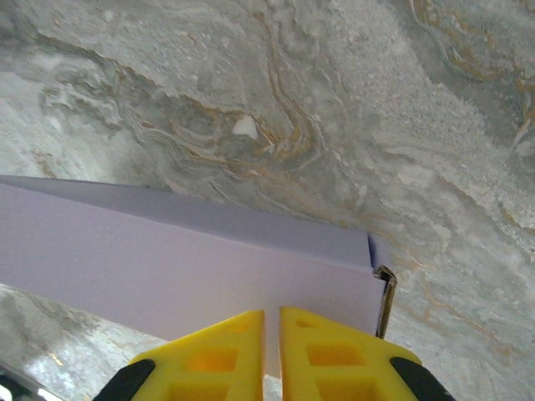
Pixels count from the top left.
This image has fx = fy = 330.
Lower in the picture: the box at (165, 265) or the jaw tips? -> In the picture, the jaw tips appear lower than the box at (165, 265).
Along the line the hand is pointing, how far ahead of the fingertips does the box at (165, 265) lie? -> For the fingertips to be even with the box at (165, 265), the arm must advance 0.032 metres.
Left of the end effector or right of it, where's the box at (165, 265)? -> In the photo, the box at (165, 265) is found to the left of the gripper.
